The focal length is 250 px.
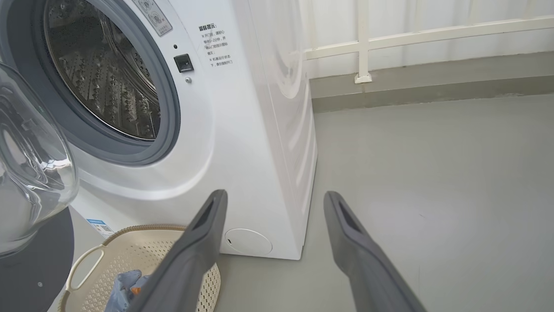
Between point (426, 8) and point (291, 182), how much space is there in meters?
0.960

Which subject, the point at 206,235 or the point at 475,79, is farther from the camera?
the point at 475,79

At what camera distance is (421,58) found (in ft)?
3.697

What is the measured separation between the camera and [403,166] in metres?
0.725

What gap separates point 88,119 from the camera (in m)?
0.483

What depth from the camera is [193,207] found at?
478mm

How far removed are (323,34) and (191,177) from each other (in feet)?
2.986

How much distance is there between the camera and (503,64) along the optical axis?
97.4 centimetres

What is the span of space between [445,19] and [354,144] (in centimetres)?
63.2

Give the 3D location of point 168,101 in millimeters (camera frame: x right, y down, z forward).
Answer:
(-160, -80, 356)

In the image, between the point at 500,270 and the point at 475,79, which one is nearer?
the point at 500,270

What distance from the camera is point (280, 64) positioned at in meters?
0.408

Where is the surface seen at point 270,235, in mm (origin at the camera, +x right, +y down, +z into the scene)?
(-12, 156, 478)

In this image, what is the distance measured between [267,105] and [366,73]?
0.871 meters

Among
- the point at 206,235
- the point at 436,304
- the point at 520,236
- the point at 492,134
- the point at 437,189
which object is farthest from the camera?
the point at 492,134

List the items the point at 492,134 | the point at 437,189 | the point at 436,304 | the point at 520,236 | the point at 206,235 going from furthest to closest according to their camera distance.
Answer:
1. the point at 492,134
2. the point at 437,189
3. the point at 520,236
4. the point at 436,304
5. the point at 206,235

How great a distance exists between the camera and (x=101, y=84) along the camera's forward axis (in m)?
0.549

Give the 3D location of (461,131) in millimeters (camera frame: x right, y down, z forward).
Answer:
(597, -78, 799)

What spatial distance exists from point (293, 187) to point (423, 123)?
65.6 centimetres

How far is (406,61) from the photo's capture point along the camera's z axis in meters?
1.148

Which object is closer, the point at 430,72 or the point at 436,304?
the point at 436,304

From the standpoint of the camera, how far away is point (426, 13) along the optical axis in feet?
3.122

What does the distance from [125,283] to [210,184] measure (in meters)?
0.280
